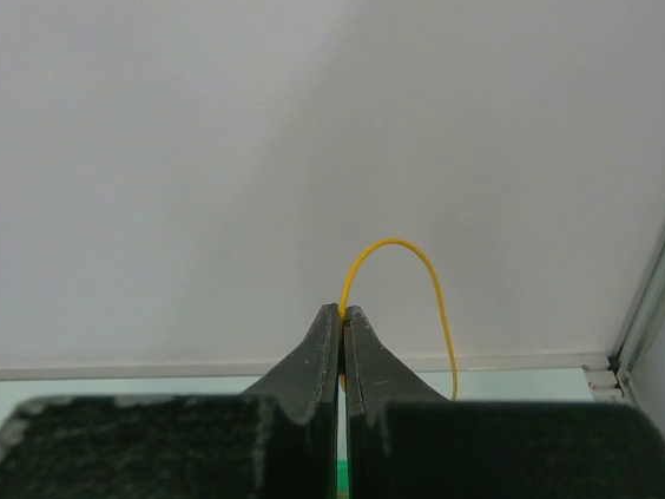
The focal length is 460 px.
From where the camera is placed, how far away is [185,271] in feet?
2.067

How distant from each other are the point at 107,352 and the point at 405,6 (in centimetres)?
69.0

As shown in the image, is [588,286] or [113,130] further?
[588,286]

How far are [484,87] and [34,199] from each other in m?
0.536

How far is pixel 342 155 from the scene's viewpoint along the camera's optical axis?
0.494 meters

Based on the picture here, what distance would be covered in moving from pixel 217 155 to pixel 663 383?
61.7cm

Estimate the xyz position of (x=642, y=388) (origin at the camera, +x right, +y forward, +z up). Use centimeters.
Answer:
(43.5, 62.3, -19.5)

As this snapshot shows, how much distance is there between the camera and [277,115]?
18.56 inches

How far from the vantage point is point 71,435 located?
3.3cm

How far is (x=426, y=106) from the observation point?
0.451 metres

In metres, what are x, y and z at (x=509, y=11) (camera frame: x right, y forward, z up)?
(0.153, 0.394, 0.205)

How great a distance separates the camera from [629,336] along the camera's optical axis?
0.620 metres

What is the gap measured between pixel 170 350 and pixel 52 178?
329 mm

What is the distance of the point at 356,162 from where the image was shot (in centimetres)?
49.8

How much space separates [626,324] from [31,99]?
0.775m

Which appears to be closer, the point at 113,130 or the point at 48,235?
the point at 113,130

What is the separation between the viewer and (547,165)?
18.84 inches

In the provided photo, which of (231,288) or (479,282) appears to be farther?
(231,288)

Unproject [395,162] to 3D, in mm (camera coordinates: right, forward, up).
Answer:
(67, 493, 93)

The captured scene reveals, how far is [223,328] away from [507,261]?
1.378ft

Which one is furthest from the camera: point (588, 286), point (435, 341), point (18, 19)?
point (435, 341)

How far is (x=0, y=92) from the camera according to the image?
48.7cm

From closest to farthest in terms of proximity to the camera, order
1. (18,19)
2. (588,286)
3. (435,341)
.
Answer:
1. (18,19)
2. (588,286)
3. (435,341)
